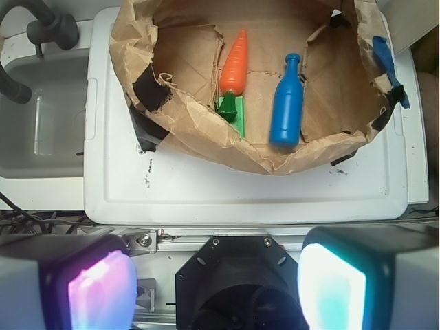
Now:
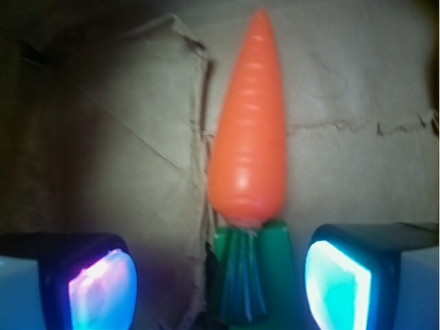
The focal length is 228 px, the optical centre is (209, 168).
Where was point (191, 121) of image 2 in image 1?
[213, 62]
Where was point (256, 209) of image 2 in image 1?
[233, 87]
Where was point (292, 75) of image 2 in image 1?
[252, 53]
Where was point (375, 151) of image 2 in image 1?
[277, 82]
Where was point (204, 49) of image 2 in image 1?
[223, 38]
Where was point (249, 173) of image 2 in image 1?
[233, 76]
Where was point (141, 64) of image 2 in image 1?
[196, 39]
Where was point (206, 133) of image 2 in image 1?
[218, 68]
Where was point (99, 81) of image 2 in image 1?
[177, 41]
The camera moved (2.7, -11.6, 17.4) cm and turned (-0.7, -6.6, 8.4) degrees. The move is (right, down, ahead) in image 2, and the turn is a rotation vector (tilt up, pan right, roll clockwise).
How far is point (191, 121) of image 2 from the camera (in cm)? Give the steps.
Same point in image 1: (213, 62)
Lens distortion: small
Without the rotation = (213, 62) rotated by (0.7, 6.6, -8.4) degrees = (223, 57)
Disparity in y = 57 - 121 = -64 px
Pixels from centre = 57 - 168 = -111 px
Depth = (focal length · move down - pixels from centre · move ahead) / disparity = (228 · (-11.6) - (-111) · 17.4) / (-64) = (-2644.8 - (-1931.4)) / (-64) = -713.4 / (-64) = 11.1 cm
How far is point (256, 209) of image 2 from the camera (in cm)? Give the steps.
Same point in image 1: (233, 87)
Lens distortion: small
Without the rotation = (233, 87) rotated by (0.7, 6.6, -8.4) degrees = (247, 78)
Disparity in y = 78 - 209 = -131 px
Pixels from centre = 78 - 168 = -90 px
Depth = (focal length · move down - pixels from centre · move ahead) / disparity = (228 · (-11.6) - (-90) · 17.4) / (-131) = (-2644.8 - (-1566)) / (-131) = -1078.8 / (-131) = 8.2 cm
